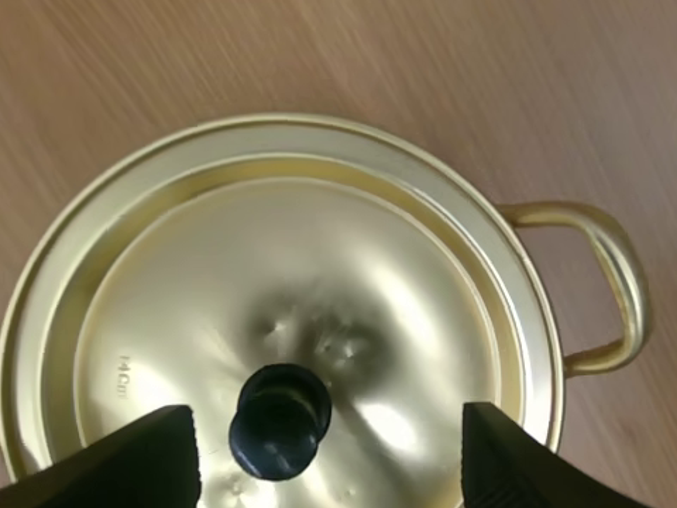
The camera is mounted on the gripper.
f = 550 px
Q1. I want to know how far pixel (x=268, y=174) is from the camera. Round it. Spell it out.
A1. seven inches

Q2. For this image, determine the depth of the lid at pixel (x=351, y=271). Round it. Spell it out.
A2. seven inches

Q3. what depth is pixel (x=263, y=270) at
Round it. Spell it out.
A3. seven inches

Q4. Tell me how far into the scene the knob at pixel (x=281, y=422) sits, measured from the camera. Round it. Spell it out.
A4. six inches

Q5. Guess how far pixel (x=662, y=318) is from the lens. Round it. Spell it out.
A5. nine inches

